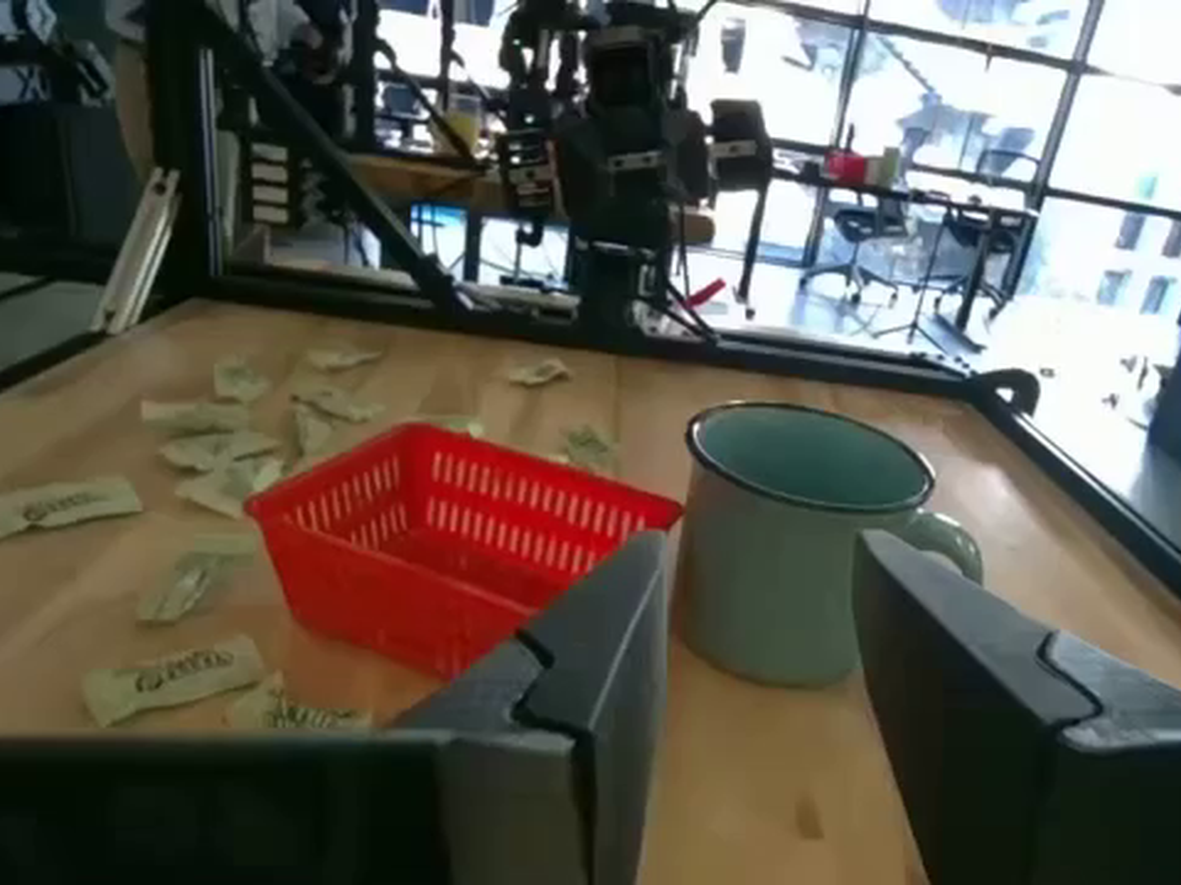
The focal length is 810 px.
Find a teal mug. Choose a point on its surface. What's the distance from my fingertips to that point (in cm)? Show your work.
Where the fingertips would meet: pixel (780, 576), depth ≈ 10.9 cm
Teal mug: pixel (840, 463), depth ≈ 40.1 cm
Ahead = object depth − fingertip depth = 40.1 − 10.9 = 29.2 cm
Right of the fingertips ≈ 5.8 cm
Down from the fingertips ≈ -0.6 cm
Distance = √(ahead² + right² + down²) = √(29.2² + 5.8² + (-0.6)²) = 29.8 cm
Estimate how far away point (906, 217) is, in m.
4.453
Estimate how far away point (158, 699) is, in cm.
28.3
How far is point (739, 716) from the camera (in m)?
0.335
